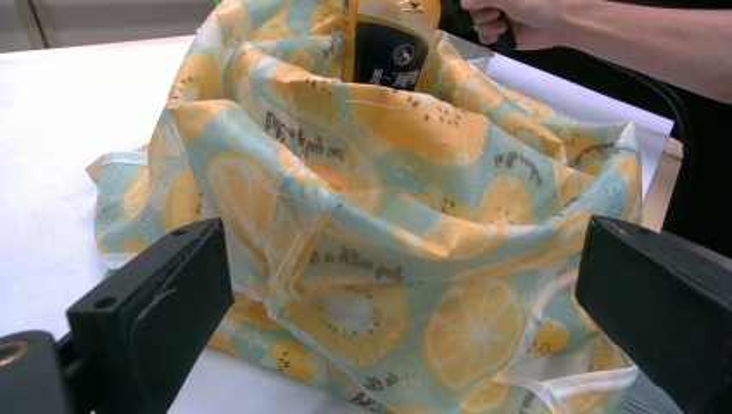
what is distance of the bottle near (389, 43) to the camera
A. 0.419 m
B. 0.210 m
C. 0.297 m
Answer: B
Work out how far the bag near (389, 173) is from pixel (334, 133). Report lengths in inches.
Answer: 0.8 in
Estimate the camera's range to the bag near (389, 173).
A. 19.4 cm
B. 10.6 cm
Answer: B
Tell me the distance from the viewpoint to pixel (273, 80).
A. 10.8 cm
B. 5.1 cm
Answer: A
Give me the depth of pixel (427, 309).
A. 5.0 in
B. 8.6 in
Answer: A
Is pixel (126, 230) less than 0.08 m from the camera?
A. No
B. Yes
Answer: A
